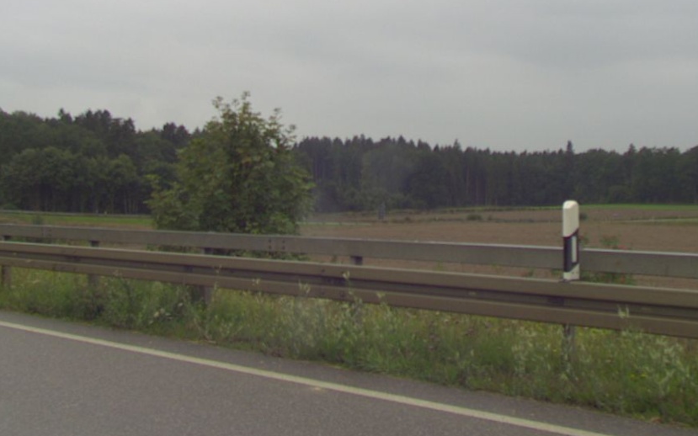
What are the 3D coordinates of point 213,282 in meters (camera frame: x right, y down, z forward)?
(-1.35, 0.61, 8.25)

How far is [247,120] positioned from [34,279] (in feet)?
17.6

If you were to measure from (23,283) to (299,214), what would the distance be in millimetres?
5933

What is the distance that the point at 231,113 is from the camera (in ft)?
51.4

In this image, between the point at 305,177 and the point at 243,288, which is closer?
the point at 243,288

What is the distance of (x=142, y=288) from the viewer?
9352 millimetres

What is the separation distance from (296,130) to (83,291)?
263 inches

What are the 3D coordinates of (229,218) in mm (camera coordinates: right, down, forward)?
(-2205, 5, 15233)

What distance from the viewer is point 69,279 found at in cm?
1095

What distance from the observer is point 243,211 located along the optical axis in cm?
1519

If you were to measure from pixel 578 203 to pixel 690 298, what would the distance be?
99 cm

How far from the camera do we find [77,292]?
29.6 ft

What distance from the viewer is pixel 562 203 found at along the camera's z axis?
20.2 feet

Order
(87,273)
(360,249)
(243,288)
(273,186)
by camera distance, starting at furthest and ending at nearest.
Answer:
(273,186), (87,273), (243,288), (360,249)

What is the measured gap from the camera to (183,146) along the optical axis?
15.8 metres

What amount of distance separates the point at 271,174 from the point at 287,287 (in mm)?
8313

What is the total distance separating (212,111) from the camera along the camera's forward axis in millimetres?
15883

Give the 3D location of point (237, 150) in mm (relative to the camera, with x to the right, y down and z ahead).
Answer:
(-2151, -1251, 15827)

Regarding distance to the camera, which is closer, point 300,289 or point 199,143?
point 300,289

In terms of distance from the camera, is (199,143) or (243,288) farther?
(199,143)

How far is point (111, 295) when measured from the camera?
9122 millimetres

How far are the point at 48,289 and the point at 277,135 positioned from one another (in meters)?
6.26

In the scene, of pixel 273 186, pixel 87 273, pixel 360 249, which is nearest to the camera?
pixel 360 249
